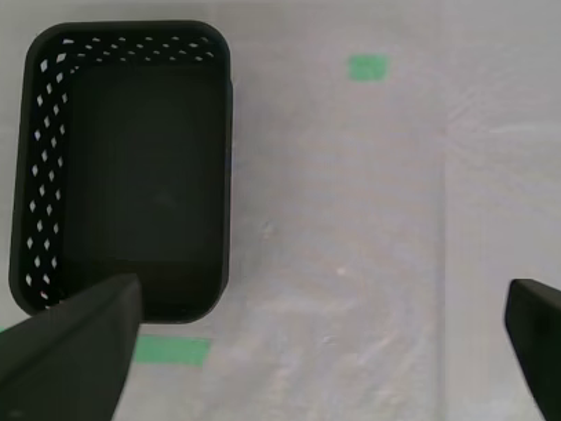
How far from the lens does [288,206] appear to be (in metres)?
0.385

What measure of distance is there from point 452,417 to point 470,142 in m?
0.189

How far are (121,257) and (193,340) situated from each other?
0.078 meters

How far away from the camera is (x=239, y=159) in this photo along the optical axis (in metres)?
0.391

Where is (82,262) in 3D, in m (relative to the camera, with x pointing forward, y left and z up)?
(0.387, 0.143, -0.038)

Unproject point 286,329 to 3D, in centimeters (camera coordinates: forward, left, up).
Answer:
(37.6, -0.4, -8.2)

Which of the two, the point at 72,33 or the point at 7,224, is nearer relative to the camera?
the point at 72,33

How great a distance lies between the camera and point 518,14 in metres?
0.388

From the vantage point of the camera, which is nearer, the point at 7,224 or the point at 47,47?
the point at 47,47

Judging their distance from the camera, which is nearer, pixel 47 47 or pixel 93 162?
pixel 47 47

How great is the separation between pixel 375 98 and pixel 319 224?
0.100m

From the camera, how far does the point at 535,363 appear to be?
3.78 inches

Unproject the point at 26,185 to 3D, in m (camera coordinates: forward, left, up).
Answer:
(0.345, 0.164, 0.016)

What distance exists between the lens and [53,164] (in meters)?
0.377

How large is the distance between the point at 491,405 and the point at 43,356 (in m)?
0.357

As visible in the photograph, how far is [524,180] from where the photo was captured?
1.236 ft

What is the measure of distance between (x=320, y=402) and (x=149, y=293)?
141 millimetres

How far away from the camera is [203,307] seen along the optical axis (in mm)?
335

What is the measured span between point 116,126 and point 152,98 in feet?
0.110

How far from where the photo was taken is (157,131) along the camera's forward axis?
0.395 meters

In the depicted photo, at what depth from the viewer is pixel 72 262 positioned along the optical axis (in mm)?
387
